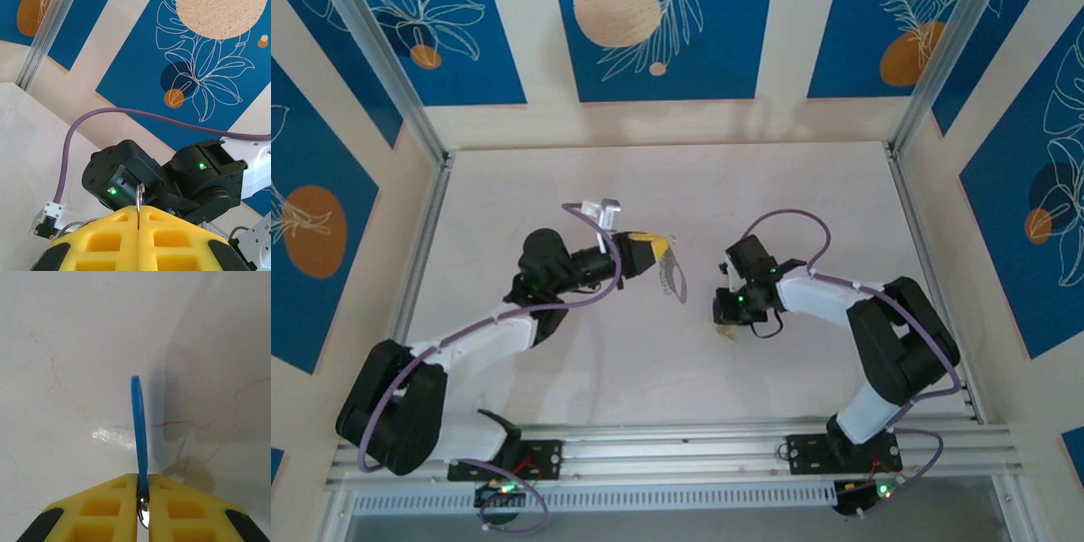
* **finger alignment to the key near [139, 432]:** left: 0 cm, then up: 3 cm
